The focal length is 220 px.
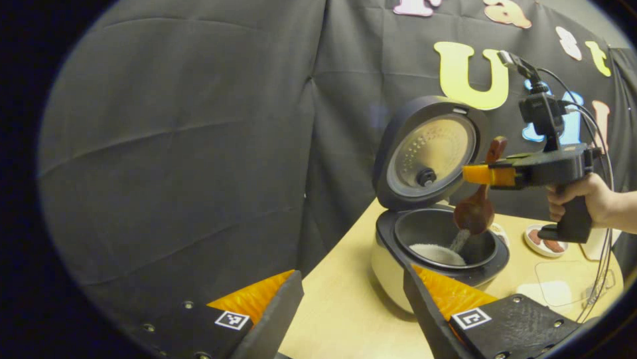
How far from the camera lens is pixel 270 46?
64.6cm

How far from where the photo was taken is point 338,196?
102.2cm

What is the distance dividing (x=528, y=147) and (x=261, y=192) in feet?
3.758

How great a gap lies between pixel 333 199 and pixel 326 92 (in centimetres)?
58.1

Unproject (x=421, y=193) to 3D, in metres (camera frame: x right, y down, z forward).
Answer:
(0.231, 0.037, 0.437)

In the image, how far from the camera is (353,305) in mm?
366

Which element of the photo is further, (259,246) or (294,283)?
(259,246)

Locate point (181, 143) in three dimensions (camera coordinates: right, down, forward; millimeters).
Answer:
(-416, -113, 531)

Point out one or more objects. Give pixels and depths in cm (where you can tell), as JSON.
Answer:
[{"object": "rice cooker", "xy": [432, 244], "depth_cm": 44.2}, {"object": "wooden spoon", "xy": [475, 208]}]

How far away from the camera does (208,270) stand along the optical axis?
645mm

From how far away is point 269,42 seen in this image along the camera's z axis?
2.083ft

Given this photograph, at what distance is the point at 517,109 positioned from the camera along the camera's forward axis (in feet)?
1.763

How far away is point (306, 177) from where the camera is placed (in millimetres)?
987

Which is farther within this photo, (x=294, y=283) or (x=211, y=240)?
(x=211, y=240)

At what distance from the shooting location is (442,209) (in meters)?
0.424

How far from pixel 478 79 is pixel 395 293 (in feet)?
2.975

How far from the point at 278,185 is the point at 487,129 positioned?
2.404 feet

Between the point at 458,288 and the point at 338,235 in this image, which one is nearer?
the point at 458,288
